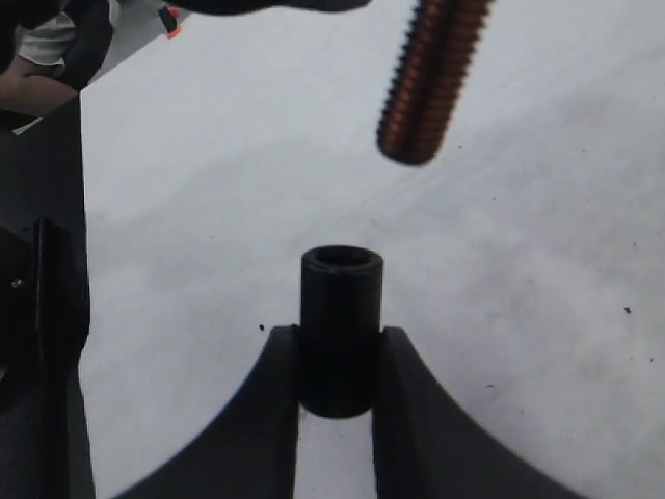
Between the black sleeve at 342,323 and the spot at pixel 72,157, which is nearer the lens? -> the black sleeve at 342,323
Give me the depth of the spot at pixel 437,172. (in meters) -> 0.298 meters
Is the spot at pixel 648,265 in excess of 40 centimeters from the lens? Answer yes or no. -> no
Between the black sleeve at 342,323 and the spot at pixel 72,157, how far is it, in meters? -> 0.492 meters
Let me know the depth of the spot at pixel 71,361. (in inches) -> 13.4 inches
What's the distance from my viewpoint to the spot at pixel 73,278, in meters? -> 0.392 meters
